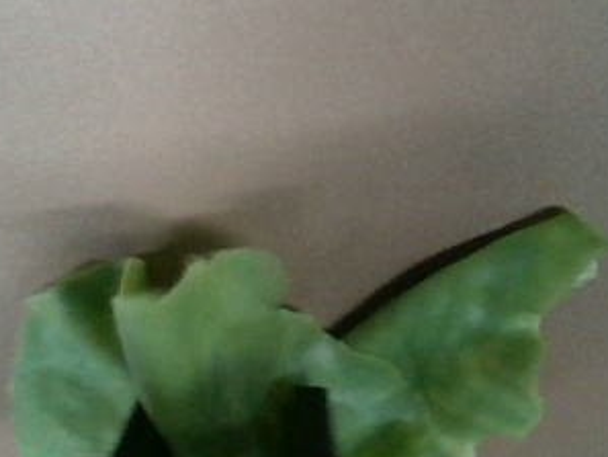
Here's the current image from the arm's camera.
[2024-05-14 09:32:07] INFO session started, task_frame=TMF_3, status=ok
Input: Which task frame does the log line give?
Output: TMF_3
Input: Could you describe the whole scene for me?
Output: A pale green, leafy item that looks like lettuce fills the lower part of a slightly blurry view. Behind it is a plain greyish-brown surface with soft shadows, and some dark shapes show between and along the leaves.
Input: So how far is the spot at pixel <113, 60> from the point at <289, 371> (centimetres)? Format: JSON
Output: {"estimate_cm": 6.4}
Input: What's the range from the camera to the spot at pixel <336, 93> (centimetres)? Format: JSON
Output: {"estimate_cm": 14.5}
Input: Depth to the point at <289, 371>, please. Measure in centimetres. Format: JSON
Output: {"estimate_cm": 14.6}
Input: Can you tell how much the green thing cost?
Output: No, the photo doesn't show what it cost.
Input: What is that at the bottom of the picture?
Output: It looks like a piece of leafy green lettuce with ruffled edges.
